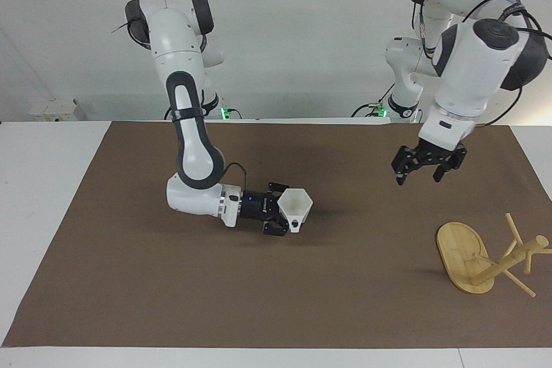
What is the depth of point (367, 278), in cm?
88.7
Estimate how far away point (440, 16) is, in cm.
94.4
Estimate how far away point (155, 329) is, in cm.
80.0
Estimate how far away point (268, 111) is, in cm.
200.4
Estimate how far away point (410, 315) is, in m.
0.829
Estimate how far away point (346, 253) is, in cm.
92.9
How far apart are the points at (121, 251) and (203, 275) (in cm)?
26.0
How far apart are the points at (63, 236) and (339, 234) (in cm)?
83.0
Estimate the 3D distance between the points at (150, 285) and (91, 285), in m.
0.160
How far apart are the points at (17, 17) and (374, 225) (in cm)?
186.8
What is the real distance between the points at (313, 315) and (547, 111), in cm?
219.3
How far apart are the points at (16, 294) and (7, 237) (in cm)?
20.1
